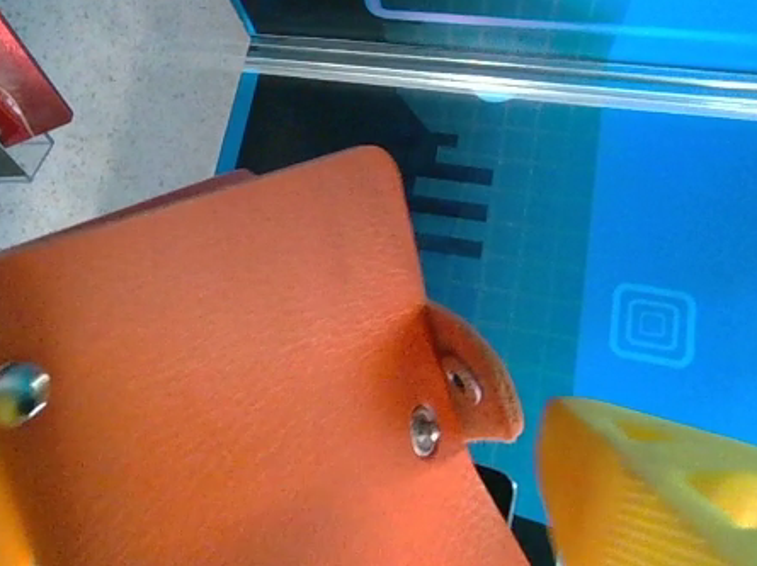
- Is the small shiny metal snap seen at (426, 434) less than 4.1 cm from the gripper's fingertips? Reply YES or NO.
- YES
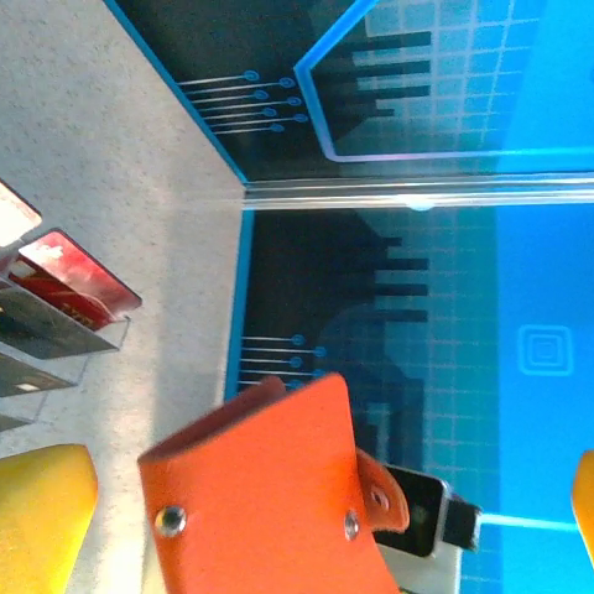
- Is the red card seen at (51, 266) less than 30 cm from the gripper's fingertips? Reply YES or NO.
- YES
